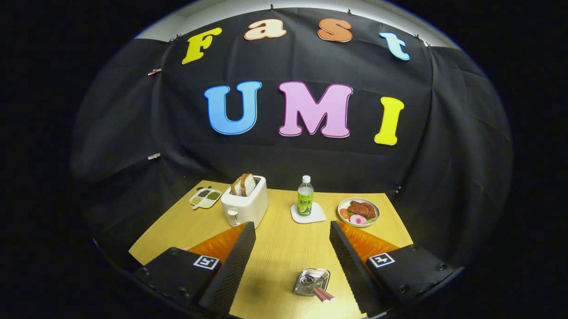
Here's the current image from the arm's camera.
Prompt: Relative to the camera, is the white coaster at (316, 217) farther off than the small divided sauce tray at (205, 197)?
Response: no

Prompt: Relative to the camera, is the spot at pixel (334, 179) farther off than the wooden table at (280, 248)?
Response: yes

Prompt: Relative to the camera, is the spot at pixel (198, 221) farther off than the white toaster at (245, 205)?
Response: yes

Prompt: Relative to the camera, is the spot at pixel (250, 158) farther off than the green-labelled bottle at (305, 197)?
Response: yes

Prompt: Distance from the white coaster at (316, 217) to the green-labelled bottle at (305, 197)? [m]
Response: 0.128

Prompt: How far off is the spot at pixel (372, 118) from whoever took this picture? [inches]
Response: 25.3

